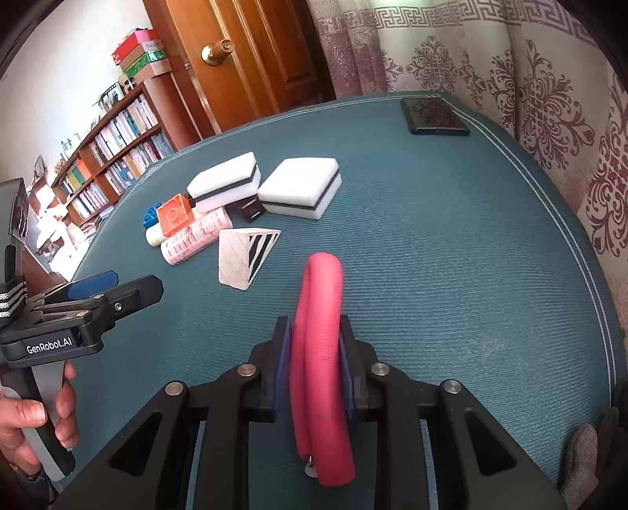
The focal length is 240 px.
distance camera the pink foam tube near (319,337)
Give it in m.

0.097m.

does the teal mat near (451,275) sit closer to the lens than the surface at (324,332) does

Nope.

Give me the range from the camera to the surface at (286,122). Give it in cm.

38.3cm.

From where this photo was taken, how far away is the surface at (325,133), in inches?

11.8in.

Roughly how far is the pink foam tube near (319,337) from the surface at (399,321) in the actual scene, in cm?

4.9cm.

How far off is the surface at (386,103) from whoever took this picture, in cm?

34.0cm.

